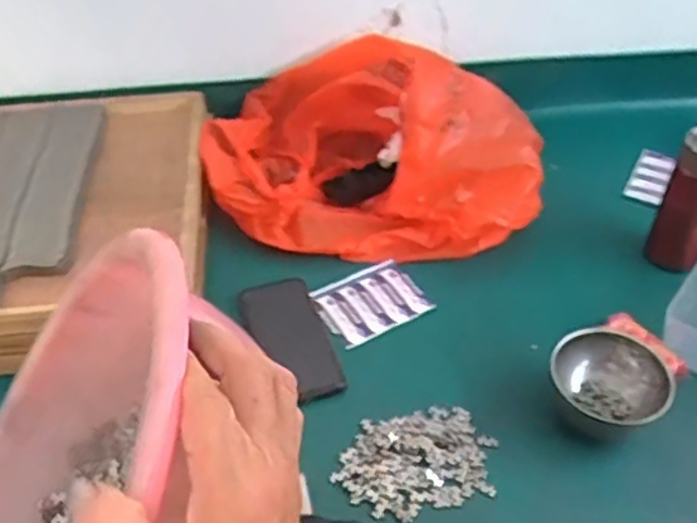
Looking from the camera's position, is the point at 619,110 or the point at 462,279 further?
the point at 619,110

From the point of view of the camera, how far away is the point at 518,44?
1.073 meters

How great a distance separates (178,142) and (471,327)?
44.8cm

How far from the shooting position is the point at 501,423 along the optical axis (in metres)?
0.691

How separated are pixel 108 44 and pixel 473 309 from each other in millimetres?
915

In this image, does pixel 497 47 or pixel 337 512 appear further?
pixel 497 47

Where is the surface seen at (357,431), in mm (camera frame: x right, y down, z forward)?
(9, 162, 697)

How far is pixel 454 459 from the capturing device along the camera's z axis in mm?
672

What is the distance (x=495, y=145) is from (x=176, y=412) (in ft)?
1.929

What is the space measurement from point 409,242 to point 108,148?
40.3 centimetres

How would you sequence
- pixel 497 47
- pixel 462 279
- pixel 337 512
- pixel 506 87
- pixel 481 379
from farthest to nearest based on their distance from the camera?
pixel 497 47, pixel 506 87, pixel 462 279, pixel 481 379, pixel 337 512

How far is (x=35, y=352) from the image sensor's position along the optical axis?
0.531m

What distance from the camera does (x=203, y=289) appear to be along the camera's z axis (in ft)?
2.632

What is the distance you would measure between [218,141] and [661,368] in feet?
1.890

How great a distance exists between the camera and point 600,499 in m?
0.647

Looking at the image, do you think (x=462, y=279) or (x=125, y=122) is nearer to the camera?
(x=462, y=279)

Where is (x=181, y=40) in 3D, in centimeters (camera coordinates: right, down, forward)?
(-29.9, -39.5, 131.7)

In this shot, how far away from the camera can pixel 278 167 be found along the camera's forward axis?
94.6cm

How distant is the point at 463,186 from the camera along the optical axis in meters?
0.807

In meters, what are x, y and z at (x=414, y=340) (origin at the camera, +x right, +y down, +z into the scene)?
(0.068, 0.081, 0.760)

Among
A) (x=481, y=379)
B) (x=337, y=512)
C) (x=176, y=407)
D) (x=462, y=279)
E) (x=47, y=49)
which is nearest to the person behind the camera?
(x=176, y=407)

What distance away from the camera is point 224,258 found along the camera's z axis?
84.2 cm

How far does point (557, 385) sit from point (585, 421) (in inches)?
1.63
